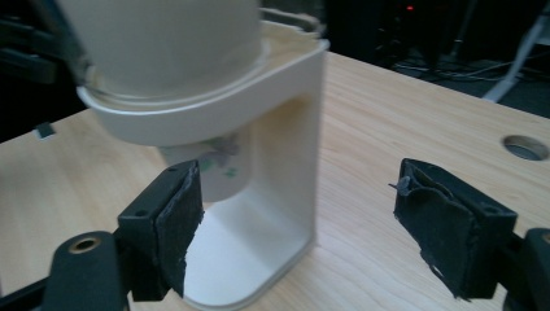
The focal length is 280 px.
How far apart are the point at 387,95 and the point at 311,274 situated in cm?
32.8

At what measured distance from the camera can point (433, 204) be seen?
0.253 ft

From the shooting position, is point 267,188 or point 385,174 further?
point 385,174

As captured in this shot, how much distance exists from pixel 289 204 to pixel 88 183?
0.269 metres

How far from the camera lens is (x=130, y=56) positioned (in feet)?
0.349

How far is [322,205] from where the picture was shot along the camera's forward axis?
30.4cm

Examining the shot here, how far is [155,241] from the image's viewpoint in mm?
65

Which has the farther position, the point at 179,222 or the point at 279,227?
the point at 279,227

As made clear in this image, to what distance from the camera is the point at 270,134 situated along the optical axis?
0.697 feet

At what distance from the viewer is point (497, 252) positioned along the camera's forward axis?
0.212 ft

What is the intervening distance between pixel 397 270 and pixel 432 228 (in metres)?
0.196

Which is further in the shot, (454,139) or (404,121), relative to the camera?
(404,121)

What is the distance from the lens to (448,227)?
7.2 cm

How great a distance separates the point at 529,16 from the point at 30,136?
7.135 feet

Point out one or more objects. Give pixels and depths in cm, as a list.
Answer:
- lowest cup (221, 175): 16.8 cm

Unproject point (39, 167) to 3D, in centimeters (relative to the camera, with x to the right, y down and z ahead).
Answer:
(-32.0, 1.7, 38.1)

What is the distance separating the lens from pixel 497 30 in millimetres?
1620

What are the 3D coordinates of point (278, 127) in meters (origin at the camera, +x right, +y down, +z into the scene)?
(0.003, -0.020, 0.200)
